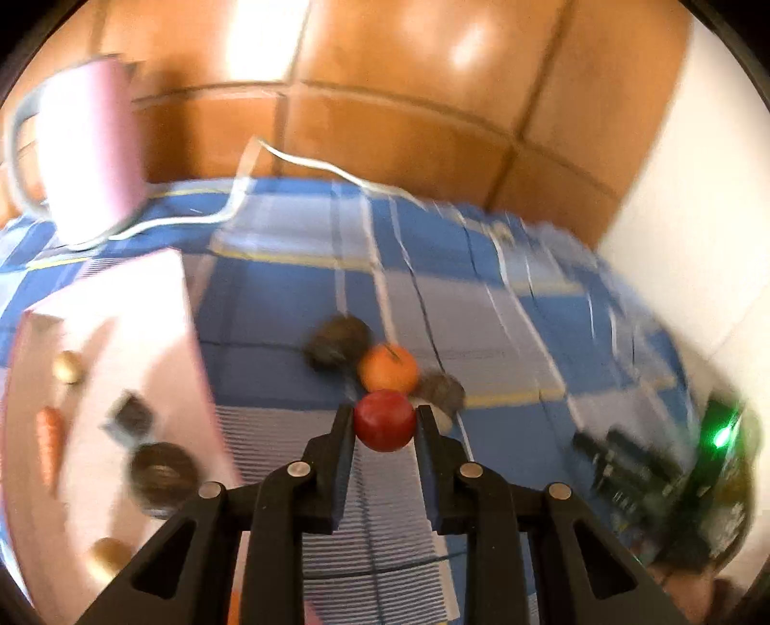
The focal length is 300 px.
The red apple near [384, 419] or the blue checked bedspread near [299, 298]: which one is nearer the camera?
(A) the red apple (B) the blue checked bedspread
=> (A)
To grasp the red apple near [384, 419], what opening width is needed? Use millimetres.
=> 23 millimetres
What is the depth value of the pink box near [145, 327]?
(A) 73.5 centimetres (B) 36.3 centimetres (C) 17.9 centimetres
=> (C)
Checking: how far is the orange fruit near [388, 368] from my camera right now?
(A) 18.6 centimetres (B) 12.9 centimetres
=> (A)
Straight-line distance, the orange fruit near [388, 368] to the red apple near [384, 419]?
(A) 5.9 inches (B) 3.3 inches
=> (B)
